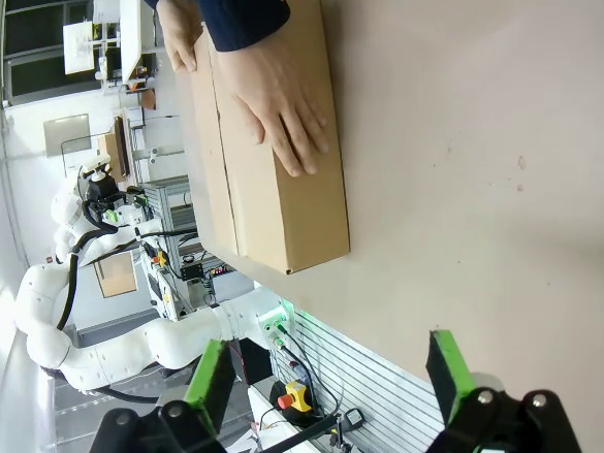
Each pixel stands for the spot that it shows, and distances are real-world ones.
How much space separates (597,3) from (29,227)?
6744 mm

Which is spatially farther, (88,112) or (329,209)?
(88,112)

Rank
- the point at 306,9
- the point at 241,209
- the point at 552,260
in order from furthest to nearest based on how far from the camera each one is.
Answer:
the point at 241,209 > the point at 306,9 > the point at 552,260

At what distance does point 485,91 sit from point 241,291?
2.628 metres

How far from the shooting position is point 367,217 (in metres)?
0.463

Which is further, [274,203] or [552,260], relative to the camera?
[274,203]

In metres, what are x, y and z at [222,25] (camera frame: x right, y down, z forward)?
(-0.081, -0.203, 0.335)

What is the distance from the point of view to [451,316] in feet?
1.252

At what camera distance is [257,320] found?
3.239 feet

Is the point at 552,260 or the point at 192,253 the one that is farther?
the point at 192,253

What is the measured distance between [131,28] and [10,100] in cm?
506.3

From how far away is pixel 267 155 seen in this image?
43.9cm

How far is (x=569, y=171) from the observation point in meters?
0.242

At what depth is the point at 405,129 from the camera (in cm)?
37.9

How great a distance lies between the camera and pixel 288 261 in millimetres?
457

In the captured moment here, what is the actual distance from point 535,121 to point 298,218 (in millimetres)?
291

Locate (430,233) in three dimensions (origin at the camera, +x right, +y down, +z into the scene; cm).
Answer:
(13.6, 0.7, 38.4)

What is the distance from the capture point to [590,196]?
0.230 metres

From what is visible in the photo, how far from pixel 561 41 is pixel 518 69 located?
4.7 cm

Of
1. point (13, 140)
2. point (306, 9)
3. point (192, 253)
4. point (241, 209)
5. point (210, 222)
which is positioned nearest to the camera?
point (306, 9)

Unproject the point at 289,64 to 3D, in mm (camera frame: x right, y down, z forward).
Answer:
(-15, -178, 385)

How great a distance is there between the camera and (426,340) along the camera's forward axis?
41.8cm

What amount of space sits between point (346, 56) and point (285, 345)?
857 millimetres
